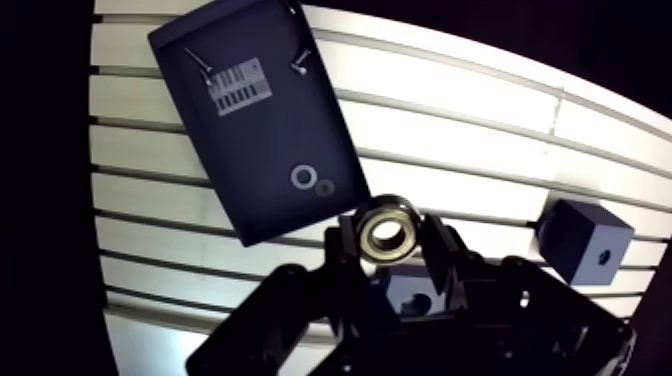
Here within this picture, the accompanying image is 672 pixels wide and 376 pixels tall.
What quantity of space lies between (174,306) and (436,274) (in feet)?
1.15

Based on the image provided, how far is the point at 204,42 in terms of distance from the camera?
11.82 inches

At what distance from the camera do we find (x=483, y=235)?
0.39 metres

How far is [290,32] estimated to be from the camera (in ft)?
0.99

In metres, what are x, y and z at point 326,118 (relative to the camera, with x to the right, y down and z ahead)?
(0.004, -0.064, 0.330)

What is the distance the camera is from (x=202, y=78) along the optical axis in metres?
0.31

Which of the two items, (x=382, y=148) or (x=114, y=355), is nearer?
(x=382, y=148)

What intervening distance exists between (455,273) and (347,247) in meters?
0.04

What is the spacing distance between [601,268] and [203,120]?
1.438ft

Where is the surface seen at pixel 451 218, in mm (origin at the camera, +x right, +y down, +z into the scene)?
(135, 28, 383)

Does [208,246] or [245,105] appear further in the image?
[208,246]

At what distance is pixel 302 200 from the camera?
35.6 centimetres

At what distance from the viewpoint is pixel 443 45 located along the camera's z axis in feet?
1.04

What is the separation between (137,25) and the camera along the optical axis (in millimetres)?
296

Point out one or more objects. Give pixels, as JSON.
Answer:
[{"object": "steel bearing", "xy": [387, 229]}]

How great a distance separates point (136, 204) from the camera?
359 mm

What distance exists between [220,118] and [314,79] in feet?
0.29

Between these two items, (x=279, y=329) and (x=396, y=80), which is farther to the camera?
(x=396, y=80)
